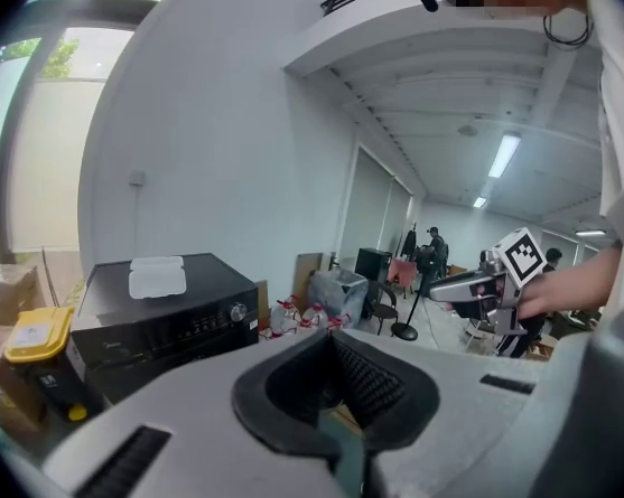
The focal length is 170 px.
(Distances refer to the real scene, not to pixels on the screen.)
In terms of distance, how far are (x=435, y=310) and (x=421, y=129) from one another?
3.50 meters

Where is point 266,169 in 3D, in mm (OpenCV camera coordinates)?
(-391, -659, 1325)

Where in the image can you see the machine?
(161,312)

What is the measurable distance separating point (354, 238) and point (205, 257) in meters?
2.39

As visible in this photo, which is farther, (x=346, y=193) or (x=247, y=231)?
(x=346, y=193)

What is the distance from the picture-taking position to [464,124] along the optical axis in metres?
1.35

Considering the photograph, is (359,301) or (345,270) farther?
(345,270)

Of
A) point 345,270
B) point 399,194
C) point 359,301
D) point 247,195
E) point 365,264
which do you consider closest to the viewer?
point 247,195

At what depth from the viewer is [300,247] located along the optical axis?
1840 millimetres

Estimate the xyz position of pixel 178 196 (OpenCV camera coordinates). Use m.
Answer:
(-0.877, -0.338, 0.946)

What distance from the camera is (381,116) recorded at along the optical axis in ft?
6.36

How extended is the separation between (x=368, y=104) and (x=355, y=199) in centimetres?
139.4

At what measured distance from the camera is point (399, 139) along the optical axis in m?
2.41

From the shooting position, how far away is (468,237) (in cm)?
417.5

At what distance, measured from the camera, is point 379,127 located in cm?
211.2

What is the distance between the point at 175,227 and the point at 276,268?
948 mm

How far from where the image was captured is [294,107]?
1294 millimetres

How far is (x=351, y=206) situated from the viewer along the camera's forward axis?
2.53 m
